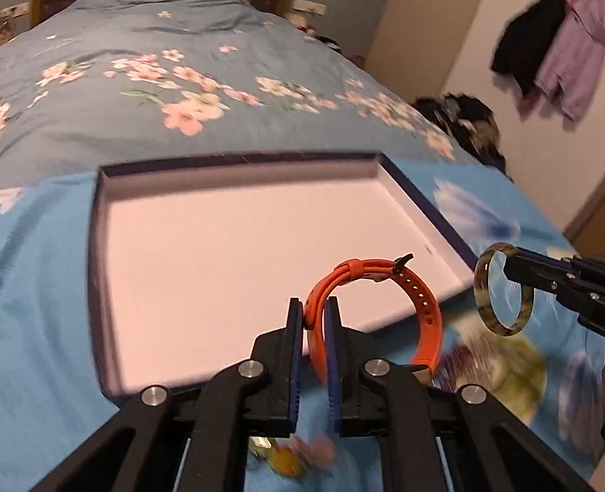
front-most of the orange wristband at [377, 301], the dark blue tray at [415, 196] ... The orange wristband
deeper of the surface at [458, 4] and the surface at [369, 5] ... The surface at [369, 5]
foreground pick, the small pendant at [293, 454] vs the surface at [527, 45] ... The small pendant at [293, 454]
